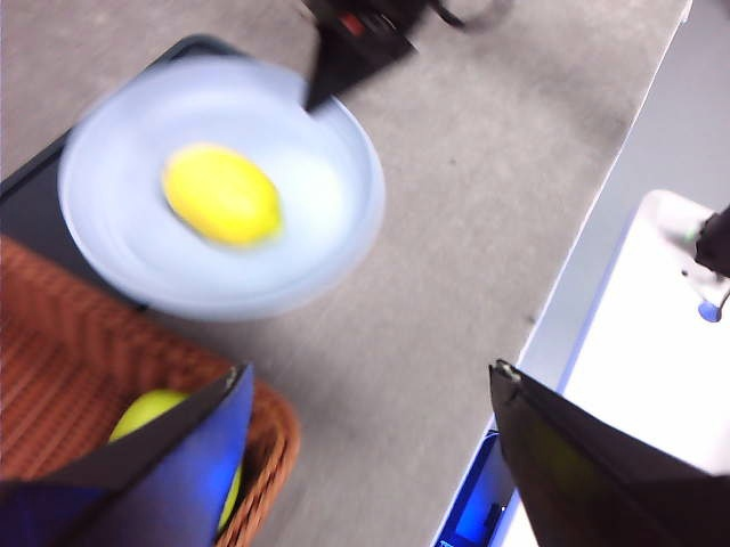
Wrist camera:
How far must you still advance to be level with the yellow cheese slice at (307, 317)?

I don't see the yellow cheese slice anywhere in the frame.

Is the wicker basket at (67, 365) right of the gripper or left of it?

left

Find a plate and give the pixel.

(308, 188)

